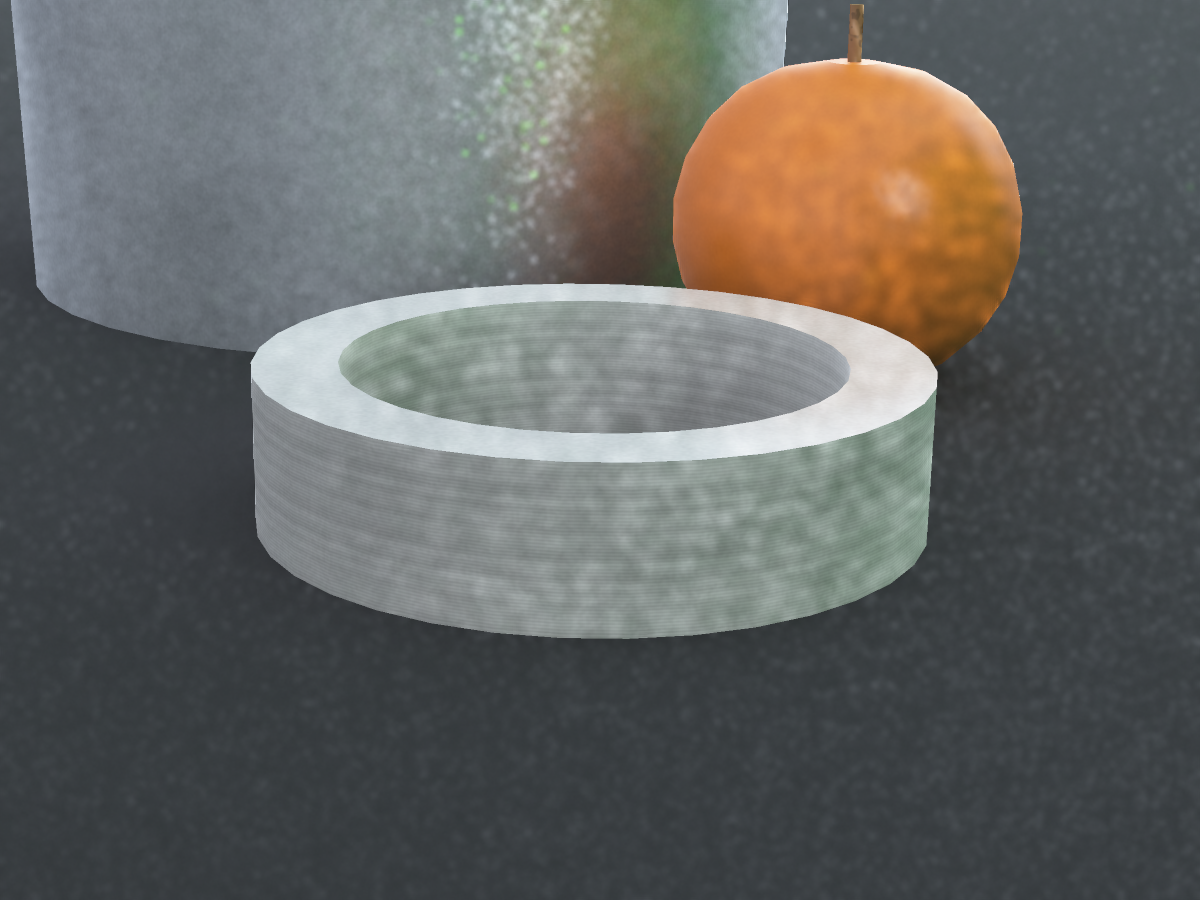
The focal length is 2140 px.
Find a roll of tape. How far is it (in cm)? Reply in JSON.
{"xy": [592, 497], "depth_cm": 27.3}
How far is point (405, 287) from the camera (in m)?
0.407
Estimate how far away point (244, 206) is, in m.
0.405
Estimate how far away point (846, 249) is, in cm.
36.5
